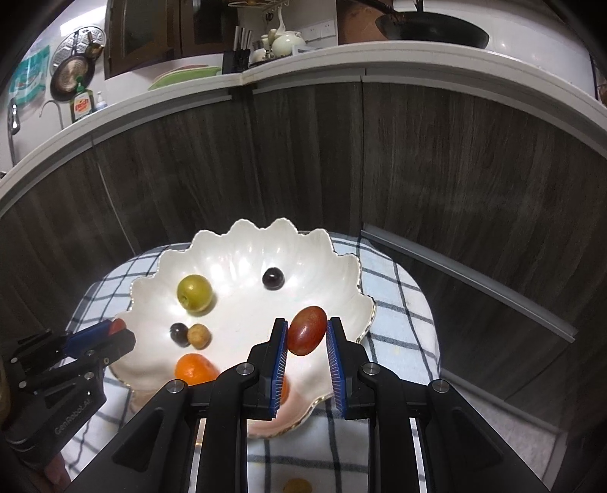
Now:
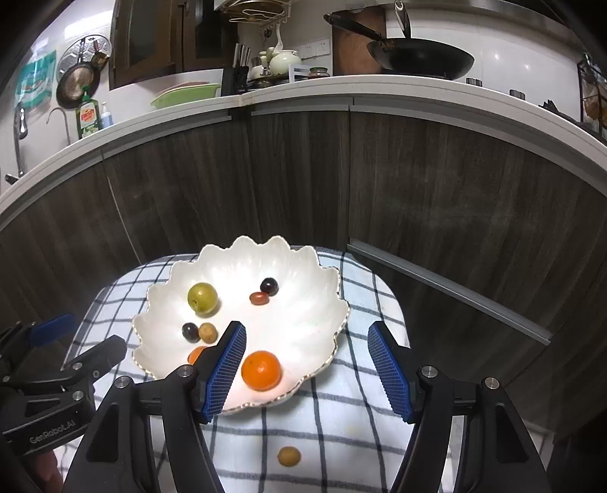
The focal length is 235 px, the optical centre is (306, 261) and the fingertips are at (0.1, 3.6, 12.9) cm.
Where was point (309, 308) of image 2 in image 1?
[322, 304]
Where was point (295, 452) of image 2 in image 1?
[304, 485]
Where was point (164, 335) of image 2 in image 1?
[150, 337]
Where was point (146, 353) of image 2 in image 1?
[126, 360]
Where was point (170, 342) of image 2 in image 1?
[156, 347]
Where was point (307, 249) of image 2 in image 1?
[319, 233]
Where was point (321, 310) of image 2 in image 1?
[338, 307]
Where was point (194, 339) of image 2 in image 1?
[183, 343]
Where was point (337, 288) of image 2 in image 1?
[358, 280]
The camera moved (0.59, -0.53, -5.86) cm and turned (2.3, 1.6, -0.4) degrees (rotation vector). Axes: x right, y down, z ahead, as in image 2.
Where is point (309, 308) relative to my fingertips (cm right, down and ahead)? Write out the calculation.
In image 1: (322, 304)
Lens distortion: small
With the camera's turn undone = (322, 304) rotated by (-2.3, -1.6, 0.4) degrees = (315, 314)
Parallax in x = 315 - 309 = 6 px, too small to triangulate
Depth by eye ≈ 32.3 cm
Right of the camera ≈ 0.3 cm
Down from the camera ≈ 6.6 cm
Offset = (right, down, depth) - fingertips = (0.3, 6.6, 32.3) - (0.1, 3.6, 12.9) = (0.2, 3.0, 19.4) cm
Is that point where the fingertips would close? no
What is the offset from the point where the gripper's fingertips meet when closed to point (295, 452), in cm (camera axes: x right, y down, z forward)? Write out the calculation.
In image 1: (304, 485)
Lens distortion: too large to triangulate
Depth by eye ≈ 16.8 cm
Right of the camera ≈ -1.1 cm
Down from the camera ≈ 18.3 cm
Offset = (right, down, depth) - fingertips = (-1.1, 18.3, 16.8) - (0.1, 3.6, 12.9) = (-1.2, 14.7, 3.9) cm
Is that point where the fingertips would close? no
